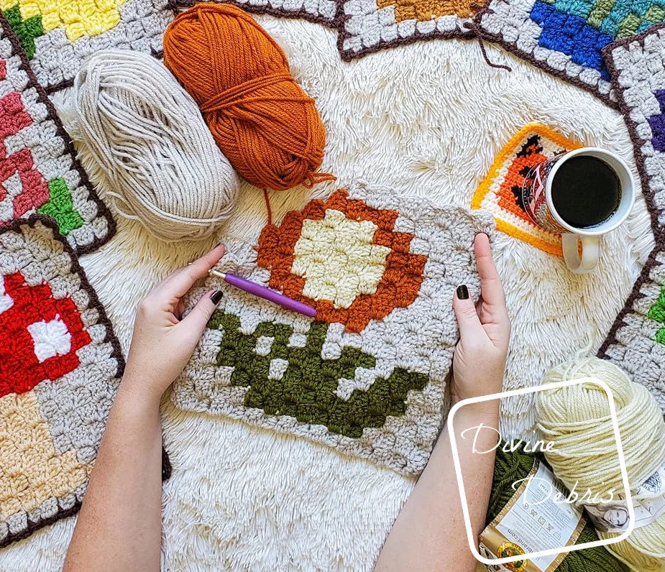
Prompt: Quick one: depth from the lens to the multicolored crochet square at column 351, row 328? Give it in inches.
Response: 37.0 inches from the camera.

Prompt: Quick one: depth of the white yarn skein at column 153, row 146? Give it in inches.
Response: 34.8 inches from the camera.

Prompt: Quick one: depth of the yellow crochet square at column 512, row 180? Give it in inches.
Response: 37.4 inches from the camera.

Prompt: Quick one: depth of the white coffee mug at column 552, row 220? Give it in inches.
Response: 35.2 inches from the camera.

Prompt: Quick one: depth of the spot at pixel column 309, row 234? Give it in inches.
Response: 37.3 inches from the camera.

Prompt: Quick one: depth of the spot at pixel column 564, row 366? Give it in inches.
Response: 36.6 inches from the camera.

